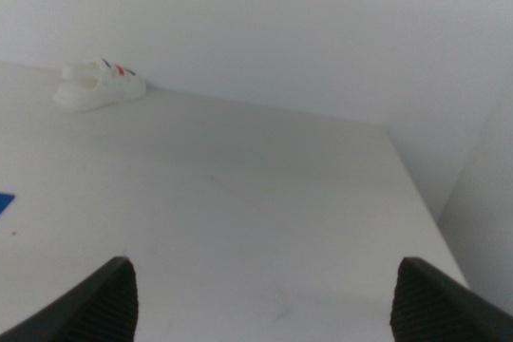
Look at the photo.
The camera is 0.231 m above the table.
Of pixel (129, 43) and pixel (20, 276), pixel (20, 276) is lower.
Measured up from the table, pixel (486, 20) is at 0.164 m.
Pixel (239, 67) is 0.052 m above the table.
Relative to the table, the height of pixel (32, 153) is 0.000 m.
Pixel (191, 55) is 0.058 m above the table.
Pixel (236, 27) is 0.106 m above the table.
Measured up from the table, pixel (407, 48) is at 0.113 m.
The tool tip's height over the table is 0.145 m.
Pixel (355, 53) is 0.096 m above the table.
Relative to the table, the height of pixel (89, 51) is 0.041 m.
